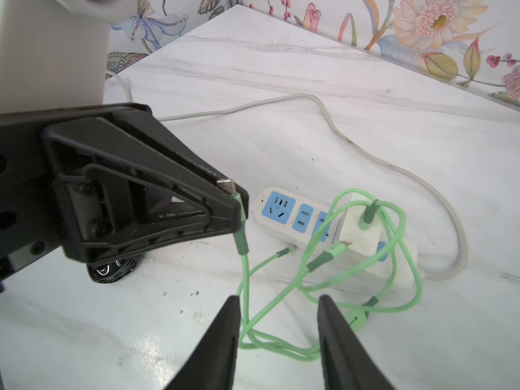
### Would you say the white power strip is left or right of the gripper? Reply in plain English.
Looks like right.

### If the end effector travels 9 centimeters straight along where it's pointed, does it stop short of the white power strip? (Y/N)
Y

